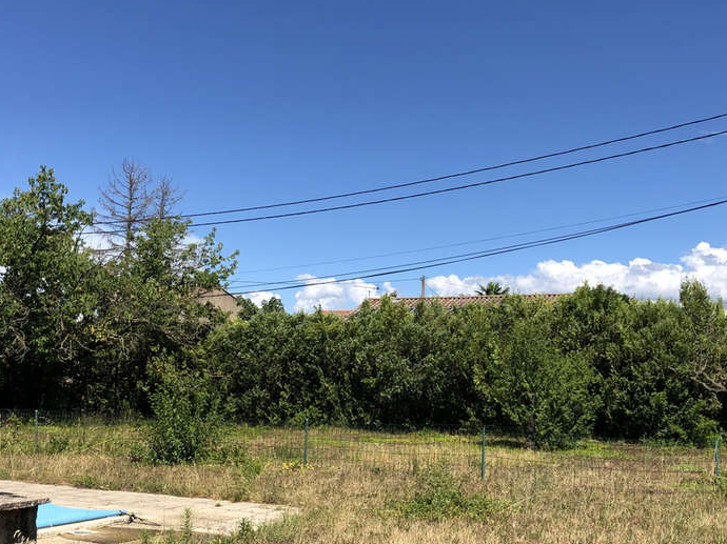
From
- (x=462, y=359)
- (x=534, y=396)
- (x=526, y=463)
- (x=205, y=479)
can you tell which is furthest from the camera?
(x=462, y=359)

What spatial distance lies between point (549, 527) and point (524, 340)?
10.3 metres

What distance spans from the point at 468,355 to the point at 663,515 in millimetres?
12089

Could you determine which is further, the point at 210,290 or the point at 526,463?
the point at 210,290

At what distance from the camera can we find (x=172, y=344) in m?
23.9

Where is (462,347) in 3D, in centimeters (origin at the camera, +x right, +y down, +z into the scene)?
(301, 234, 2259)

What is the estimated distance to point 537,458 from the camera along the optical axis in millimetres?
16728

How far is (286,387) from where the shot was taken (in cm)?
2377

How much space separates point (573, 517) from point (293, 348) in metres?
14.6

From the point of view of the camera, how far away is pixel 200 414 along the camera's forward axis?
15442 mm

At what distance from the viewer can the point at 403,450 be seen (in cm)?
1732

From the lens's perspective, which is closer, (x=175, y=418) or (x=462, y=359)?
(x=175, y=418)

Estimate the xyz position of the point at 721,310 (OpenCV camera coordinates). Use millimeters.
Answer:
(10139, 1126, 21017)

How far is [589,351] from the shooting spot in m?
21.3

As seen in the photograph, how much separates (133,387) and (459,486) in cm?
1614

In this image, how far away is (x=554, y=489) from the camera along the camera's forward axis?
40.2ft

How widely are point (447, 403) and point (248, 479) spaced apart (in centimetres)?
1104

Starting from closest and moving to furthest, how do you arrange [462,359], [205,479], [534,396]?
[205,479] → [534,396] → [462,359]

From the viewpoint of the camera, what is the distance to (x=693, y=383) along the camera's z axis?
19855mm

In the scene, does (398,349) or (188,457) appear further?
(398,349)

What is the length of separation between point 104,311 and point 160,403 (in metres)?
8.22

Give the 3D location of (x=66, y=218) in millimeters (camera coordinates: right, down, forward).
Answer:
(-8532, -1520, 21489)

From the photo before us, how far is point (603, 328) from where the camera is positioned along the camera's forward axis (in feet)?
70.6
